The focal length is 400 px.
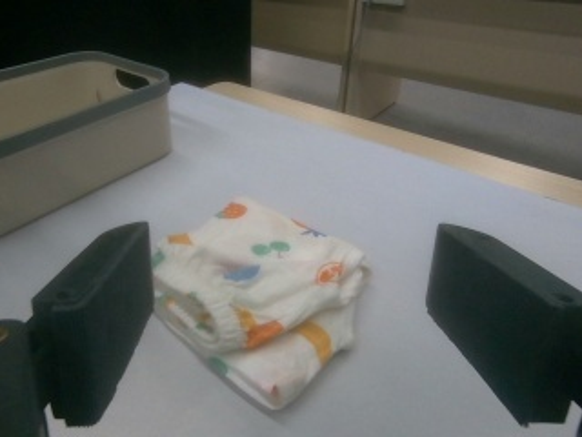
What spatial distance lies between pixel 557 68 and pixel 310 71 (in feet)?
5.55

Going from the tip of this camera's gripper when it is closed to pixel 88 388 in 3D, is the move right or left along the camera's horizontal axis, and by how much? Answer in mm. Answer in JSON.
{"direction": "left", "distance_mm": 32}

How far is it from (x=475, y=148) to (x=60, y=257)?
6.492 ft

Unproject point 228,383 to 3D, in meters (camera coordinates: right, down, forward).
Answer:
(-0.038, 0.100, 0.237)

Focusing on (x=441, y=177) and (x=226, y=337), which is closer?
(x=226, y=337)

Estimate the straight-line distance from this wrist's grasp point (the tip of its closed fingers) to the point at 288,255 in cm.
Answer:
20.6

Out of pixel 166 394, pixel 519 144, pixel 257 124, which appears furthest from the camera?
pixel 519 144

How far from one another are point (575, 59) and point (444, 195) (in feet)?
4.12

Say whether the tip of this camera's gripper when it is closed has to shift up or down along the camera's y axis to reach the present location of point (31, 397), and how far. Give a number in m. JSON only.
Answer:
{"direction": "down", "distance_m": 0.016}

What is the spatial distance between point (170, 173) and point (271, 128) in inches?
6.29

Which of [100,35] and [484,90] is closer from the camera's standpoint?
[100,35]

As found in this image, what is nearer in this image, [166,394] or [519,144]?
[166,394]

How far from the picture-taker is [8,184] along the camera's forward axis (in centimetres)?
31.5

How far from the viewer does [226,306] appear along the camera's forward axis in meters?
0.25

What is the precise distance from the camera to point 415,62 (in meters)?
1.64

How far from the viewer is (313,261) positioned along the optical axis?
303 millimetres

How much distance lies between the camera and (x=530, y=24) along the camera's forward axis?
1344 millimetres

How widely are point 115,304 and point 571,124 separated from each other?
2.63 m

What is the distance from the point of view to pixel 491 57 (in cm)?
145.6

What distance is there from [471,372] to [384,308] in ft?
0.21

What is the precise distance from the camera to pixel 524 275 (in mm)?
76

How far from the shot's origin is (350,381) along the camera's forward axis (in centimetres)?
24.3

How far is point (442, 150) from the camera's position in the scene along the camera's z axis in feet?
1.73

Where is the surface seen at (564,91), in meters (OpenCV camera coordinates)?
(0.886, -0.412, 1.368)

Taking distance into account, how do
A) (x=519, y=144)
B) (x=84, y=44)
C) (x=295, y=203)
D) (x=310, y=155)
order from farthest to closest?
(x=519, y=144)
(x=84, y=44)
(x=310, y=155)
(x=295, y=203)

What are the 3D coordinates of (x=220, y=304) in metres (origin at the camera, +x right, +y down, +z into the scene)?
(-0.044, 0.054, 0.246)

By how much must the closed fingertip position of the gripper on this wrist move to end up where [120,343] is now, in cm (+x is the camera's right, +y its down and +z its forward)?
(-3.1, 1.8, -3.9)
